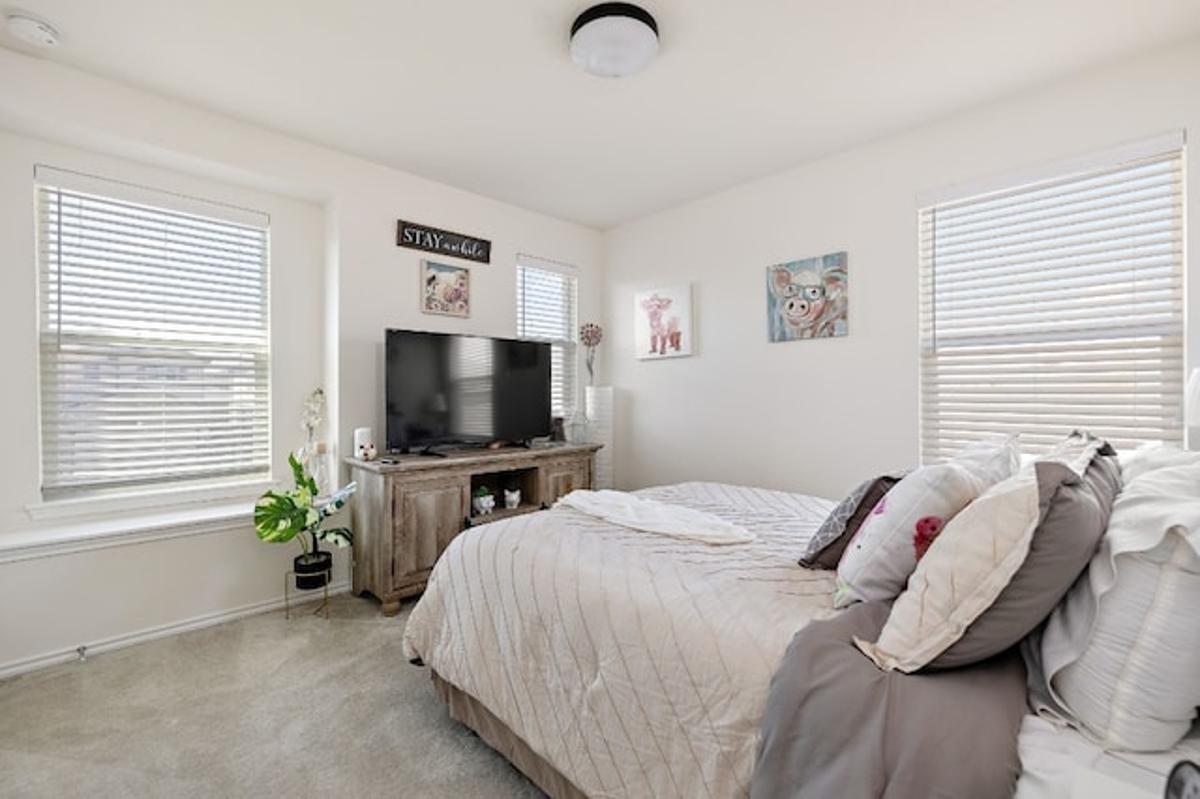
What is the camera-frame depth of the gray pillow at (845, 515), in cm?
153.2
